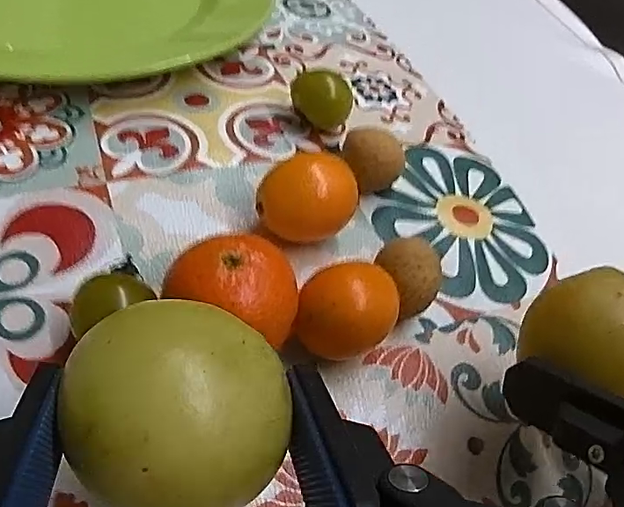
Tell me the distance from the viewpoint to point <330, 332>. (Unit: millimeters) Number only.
163
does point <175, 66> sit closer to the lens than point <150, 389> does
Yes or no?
No.
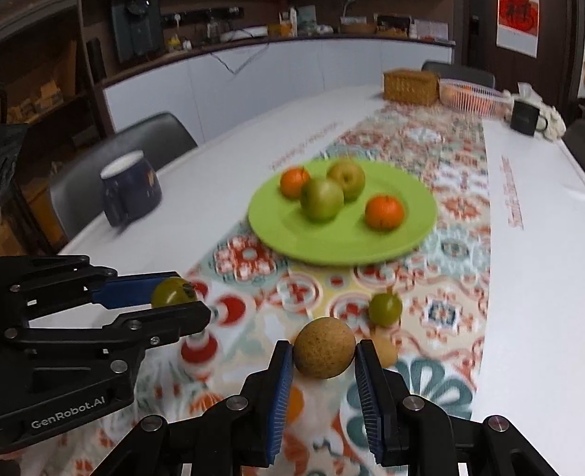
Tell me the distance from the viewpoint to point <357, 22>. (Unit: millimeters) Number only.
1615
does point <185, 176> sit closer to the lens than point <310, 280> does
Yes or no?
No.
